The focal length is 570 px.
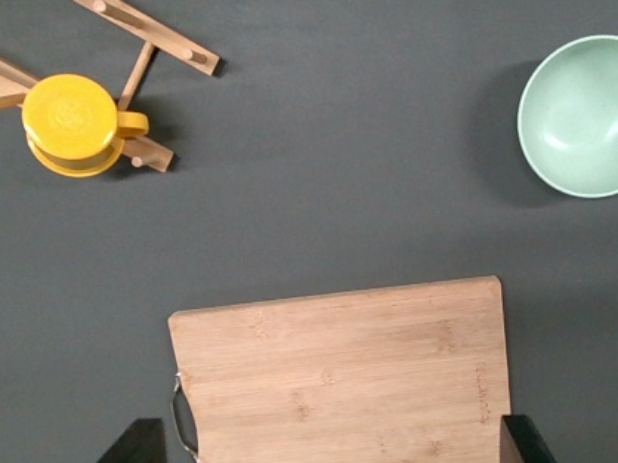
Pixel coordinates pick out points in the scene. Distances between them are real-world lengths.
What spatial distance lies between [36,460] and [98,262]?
0.241m

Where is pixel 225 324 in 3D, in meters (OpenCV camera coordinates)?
(-0.081, 0.092, 0.578)

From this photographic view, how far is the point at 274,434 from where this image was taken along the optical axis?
0.598m

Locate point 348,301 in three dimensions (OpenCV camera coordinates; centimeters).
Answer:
(3.9, 6.8, 55.9)

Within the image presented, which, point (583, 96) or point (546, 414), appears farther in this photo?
point (546, 414)

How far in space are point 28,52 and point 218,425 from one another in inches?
15.86

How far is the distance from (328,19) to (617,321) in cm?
40.6

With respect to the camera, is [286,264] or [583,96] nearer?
[583,96]

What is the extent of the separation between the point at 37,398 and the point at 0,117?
0.953 ft

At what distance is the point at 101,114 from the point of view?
46.5cm

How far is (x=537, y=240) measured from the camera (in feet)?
1.763

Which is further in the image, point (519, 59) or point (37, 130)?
point (519, 59)

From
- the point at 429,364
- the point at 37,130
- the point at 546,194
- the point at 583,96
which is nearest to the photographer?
the point at 37,130

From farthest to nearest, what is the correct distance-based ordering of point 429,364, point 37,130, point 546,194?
point 429,364 → point 546,194 → point 37,130

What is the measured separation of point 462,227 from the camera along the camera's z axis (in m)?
0.544

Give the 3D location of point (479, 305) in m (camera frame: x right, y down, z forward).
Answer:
(0.166, 0.072, 0.544)

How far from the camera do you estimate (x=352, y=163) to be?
1.784 feet

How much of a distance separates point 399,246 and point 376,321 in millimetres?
78

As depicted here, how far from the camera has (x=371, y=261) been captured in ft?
1.839

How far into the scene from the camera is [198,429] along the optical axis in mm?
607

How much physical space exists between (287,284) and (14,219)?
0.276 m

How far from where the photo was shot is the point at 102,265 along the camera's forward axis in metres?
0.594

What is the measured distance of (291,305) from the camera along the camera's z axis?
56.7 cm
